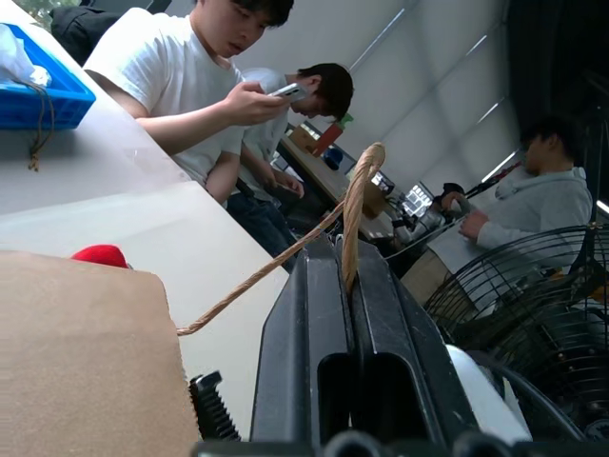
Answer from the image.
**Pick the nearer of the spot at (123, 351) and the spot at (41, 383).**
the spot at (41, 383)

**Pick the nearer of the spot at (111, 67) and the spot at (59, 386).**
the spot at (59, 386)

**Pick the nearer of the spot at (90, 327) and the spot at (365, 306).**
the spot at (365, 306)

